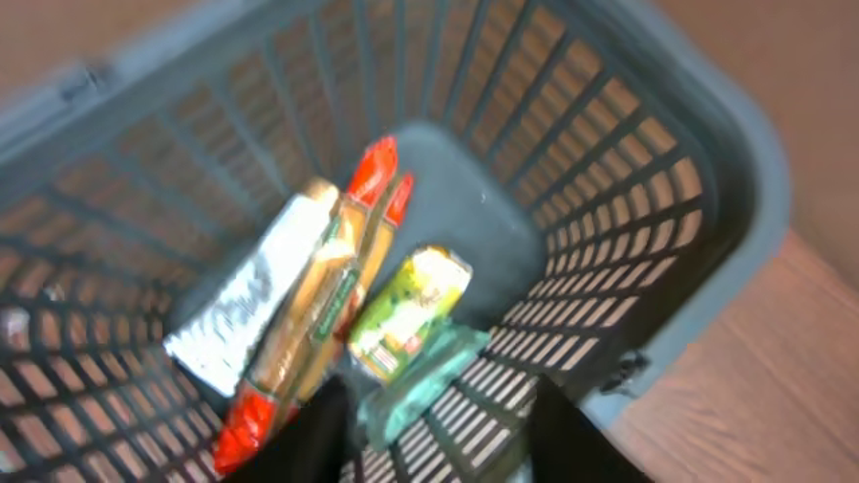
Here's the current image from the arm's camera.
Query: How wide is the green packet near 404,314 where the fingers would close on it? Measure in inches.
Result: Roughly 2.5 inches.
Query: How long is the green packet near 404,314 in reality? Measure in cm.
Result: It's 13.6 centimetres long.
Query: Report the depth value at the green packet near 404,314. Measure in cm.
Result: About 40.7 centimetres.
